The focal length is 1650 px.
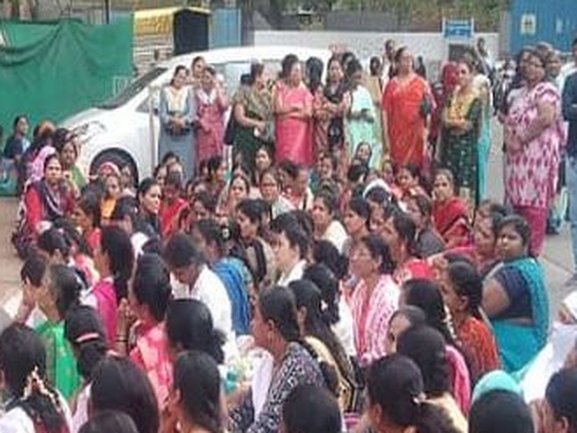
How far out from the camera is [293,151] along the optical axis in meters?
15.1

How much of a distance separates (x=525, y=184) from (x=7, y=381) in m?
7.70

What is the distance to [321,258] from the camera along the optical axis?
8.44m

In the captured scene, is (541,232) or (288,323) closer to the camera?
(288,323)

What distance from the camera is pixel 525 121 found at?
492 inches

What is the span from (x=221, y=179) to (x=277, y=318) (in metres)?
7.07

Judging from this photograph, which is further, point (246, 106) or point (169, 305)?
point (246, 106)

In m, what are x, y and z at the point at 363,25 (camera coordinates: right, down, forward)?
(1.69, -4.32, 38.01)

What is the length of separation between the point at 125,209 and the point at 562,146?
4.10 metres

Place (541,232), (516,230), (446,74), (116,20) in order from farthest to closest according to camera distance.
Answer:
(116,20) > (446,74) > (541,232) > (516,230)

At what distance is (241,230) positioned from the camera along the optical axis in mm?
9470

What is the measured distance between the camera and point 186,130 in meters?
16.1

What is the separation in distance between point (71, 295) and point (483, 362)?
1.63 m

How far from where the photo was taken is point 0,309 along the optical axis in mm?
10673

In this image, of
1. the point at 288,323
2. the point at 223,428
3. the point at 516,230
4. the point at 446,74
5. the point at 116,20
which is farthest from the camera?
the point at 116,20

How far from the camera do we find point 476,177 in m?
15.2

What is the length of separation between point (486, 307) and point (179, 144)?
9.50m

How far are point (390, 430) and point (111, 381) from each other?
0.81 meters

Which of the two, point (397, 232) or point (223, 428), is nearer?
point (223, 428)

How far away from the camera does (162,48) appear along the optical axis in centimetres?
3142

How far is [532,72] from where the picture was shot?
1305 cm

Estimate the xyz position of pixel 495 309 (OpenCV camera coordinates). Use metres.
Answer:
(0.87, 0.39, 7.05)

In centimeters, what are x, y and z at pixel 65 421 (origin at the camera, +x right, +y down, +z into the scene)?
(-69, 64, 511)
